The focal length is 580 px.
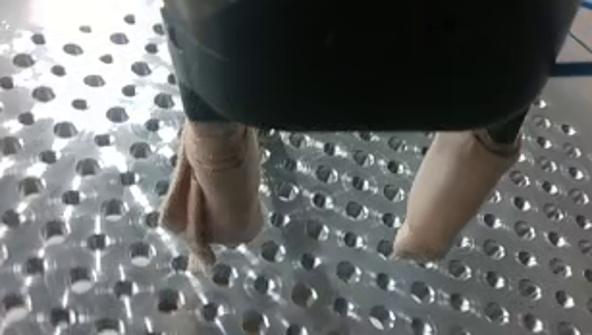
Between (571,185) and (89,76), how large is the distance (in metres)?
0.215

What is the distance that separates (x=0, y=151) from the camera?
0.210m

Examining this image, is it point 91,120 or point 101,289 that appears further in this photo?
point 91,120

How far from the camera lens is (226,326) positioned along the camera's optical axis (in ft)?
0.613

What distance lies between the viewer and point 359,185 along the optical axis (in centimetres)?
23.7

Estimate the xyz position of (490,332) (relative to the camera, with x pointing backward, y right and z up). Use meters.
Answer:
(-0.207, 0.069, -0.059)

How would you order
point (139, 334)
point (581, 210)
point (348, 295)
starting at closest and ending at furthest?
point (139, 334)
point (348, 295)
point (581, 210)

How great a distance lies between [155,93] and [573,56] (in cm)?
23.3

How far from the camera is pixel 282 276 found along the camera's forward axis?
0.665 ft

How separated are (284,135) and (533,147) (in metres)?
0.120

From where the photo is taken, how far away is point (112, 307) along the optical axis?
0.600ft

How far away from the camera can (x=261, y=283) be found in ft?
0.654

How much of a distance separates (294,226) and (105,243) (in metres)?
0.066

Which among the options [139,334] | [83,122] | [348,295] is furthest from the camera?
[83,122]

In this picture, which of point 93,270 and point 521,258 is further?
point 521,258

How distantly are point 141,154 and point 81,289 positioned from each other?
58 millimetres

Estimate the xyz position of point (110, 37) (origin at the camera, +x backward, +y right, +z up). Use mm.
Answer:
(-258, -80, 56)

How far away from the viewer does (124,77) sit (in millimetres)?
245

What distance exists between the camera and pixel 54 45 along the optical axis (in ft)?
0.815

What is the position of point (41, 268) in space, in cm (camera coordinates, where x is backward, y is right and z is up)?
(-18.6, -8.0, -3.2)

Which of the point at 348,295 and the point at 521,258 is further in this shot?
the point at 521,258

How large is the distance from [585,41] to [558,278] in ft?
0.578

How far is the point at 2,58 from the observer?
0.779 feet
